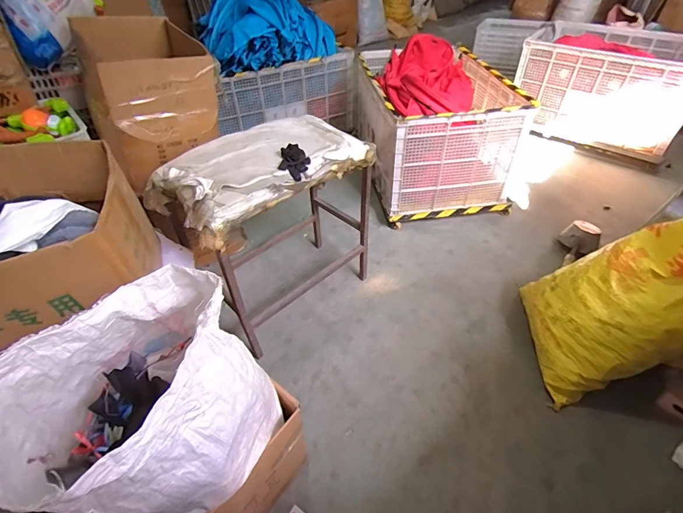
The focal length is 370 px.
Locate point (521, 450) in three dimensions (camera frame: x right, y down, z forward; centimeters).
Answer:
(58.1, 62.8, 118.1)

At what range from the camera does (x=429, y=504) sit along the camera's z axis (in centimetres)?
109.7

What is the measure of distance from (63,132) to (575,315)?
5.995 feet

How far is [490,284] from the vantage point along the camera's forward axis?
1.719 m

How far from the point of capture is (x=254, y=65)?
2139 millimetres

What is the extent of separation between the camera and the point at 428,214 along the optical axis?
200.8cm

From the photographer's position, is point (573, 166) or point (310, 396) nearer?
point (310, 396)

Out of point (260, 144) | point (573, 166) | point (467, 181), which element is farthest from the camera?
point (573, 166)

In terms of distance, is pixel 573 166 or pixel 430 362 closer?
pixel 430 362

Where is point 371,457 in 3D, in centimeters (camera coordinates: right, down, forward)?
(9.8, 65.6, 119.1)

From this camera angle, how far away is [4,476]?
497mm

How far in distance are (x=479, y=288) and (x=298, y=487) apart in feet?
3.669

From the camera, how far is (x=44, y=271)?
700 millimetres

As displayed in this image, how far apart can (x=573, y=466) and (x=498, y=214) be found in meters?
1.328

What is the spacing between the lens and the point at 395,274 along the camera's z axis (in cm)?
176.5

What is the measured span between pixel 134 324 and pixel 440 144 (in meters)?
1.507

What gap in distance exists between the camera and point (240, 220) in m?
0.996

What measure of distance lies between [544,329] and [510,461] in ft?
1.540

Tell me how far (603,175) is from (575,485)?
2038 millimetres

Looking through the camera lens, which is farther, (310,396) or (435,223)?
(435,223)

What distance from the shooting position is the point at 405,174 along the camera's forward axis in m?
1.838

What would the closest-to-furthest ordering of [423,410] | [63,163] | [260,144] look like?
[63,163]
[260,144]
[423,410]

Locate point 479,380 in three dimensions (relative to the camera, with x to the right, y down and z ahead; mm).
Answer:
(520, 467, 1372)
